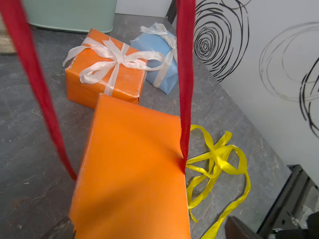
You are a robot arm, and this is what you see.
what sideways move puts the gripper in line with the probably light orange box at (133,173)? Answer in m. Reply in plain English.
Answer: The lateral offset of the probably light orange box at (133,173) from the gripper fingertips is 0.015 m to the left.
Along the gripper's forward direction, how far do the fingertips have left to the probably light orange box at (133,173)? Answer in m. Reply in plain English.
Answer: Along the gripper's pointing direction, the probably light orange box at (133,173) lies ahead of the fingertips by 0.071 m.
